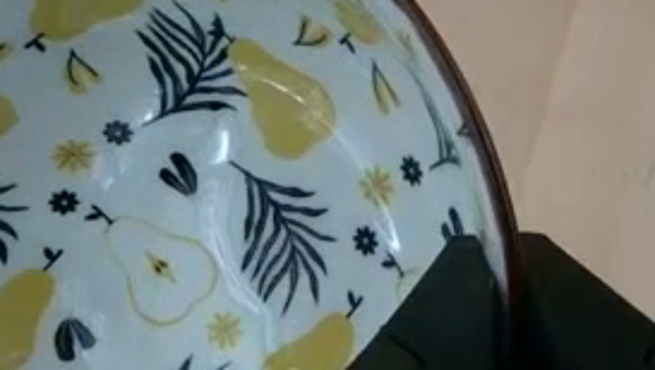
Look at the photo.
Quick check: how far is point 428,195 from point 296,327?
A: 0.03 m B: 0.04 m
B
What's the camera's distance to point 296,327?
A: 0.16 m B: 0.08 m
A
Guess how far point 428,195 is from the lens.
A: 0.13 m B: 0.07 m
A
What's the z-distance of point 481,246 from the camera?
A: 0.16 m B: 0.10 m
B
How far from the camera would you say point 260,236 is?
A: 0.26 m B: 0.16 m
B
